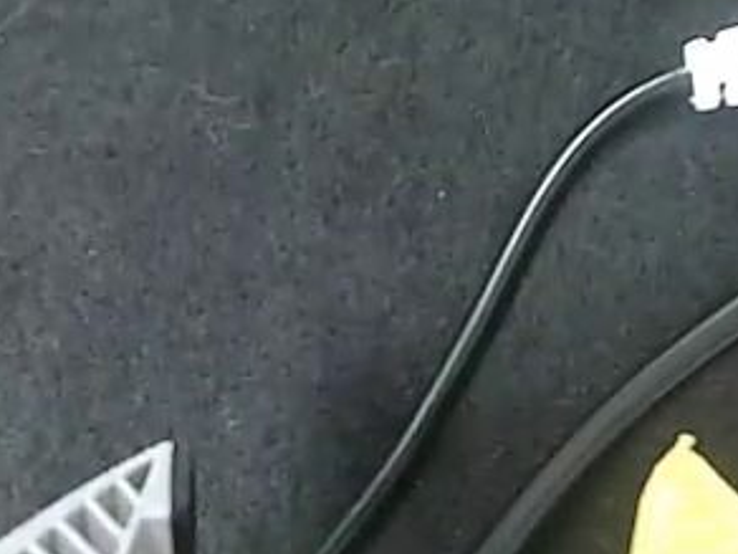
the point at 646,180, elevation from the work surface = 0.0 cm
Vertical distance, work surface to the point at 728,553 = 5.1 cm
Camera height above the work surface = 15.5 cm
